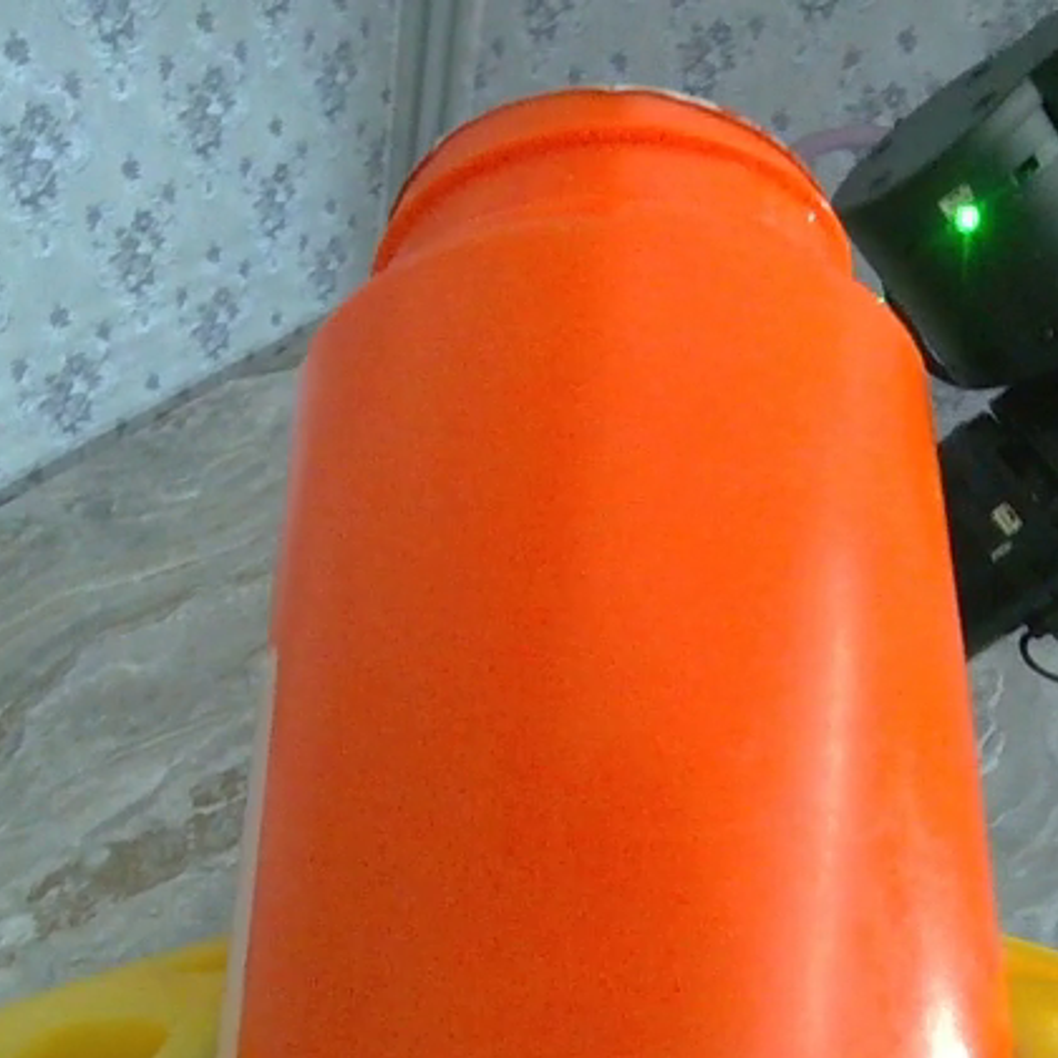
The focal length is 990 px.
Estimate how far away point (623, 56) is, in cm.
64.0
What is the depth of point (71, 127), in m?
0.474
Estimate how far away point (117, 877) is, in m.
0.388
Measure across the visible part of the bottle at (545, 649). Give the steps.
Physical size ≈ 4.8 cm
Edge pixels: (273, 649), (963, 649)
Apparent size = 963 − 273 = 690 px
